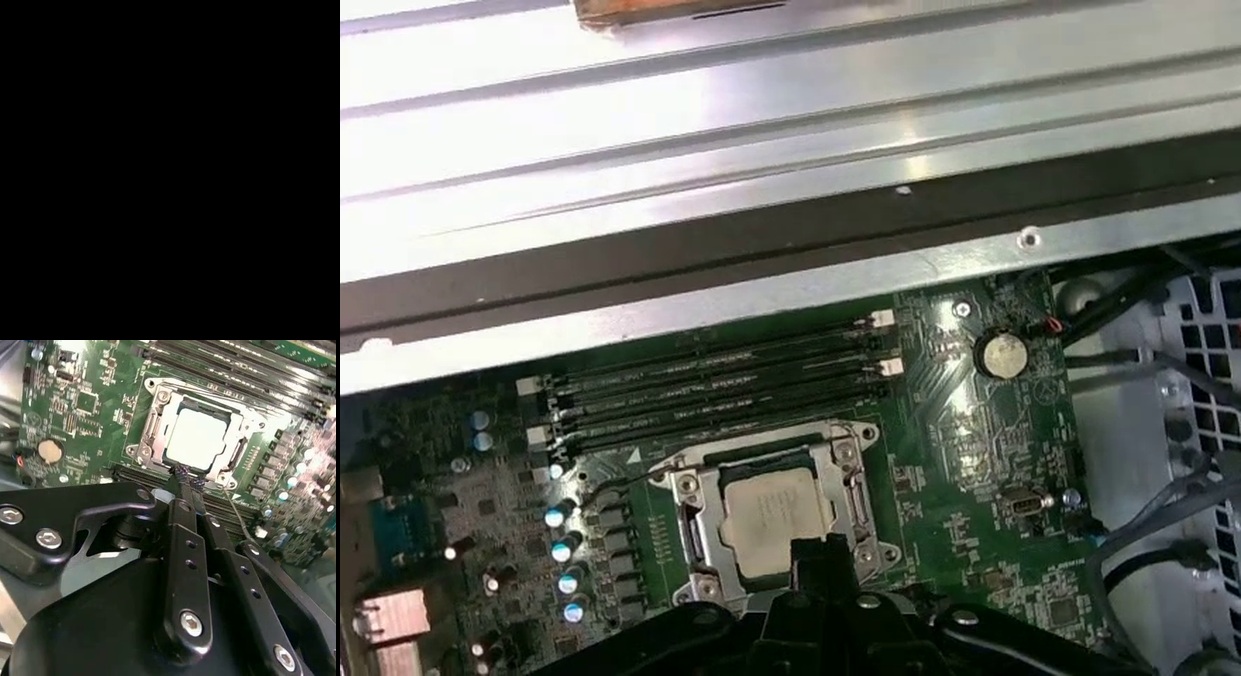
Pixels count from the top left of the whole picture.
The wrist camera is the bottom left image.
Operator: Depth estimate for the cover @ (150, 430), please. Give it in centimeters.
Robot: about 22.3 centimeters
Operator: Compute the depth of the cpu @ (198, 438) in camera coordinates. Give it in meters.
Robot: about 0.223 meters
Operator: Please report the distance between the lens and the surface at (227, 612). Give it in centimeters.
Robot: about 8.1 centimeters
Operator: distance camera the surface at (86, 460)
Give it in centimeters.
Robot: about 24.4 centimeters
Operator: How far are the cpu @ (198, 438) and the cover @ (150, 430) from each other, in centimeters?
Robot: about 3.9 centimeters
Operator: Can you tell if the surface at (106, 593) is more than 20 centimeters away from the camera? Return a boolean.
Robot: false
